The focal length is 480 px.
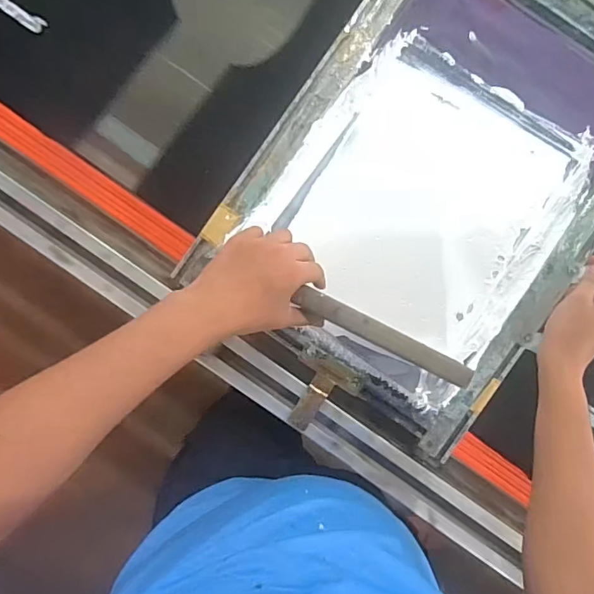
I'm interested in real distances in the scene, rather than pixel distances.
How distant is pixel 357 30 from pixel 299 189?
20.2 cm

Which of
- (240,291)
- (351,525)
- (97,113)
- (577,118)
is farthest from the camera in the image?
(97,113)

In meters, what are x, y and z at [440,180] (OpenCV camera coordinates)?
(0.182, -0.145, 0.576)

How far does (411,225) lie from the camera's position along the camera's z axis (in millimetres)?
589

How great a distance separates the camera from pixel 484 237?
567 millimetres

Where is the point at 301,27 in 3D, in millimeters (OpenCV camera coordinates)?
(11, -370, 658)

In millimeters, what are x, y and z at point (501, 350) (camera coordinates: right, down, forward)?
(246, 64, 540)

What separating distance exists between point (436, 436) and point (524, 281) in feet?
0.701

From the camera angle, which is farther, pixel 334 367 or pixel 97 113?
pixel 97 113

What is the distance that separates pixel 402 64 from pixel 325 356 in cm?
37.0

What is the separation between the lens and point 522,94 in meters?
0.564

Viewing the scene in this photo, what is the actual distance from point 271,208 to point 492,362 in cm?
32.5

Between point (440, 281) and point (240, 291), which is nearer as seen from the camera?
point (240, 291)

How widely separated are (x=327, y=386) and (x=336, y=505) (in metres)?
0.169

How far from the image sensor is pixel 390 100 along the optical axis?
1.893ft

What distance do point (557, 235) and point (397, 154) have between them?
8.65 inches

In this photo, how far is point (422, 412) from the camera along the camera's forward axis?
1.828 ft

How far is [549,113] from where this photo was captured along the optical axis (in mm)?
560

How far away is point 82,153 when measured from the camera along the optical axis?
26.08 inches

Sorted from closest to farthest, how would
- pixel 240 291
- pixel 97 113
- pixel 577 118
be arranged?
pixel 240 291 < pixel 577 118 < pixel 97 113

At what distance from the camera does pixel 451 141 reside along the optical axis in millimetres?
568

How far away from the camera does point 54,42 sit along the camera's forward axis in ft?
2.237
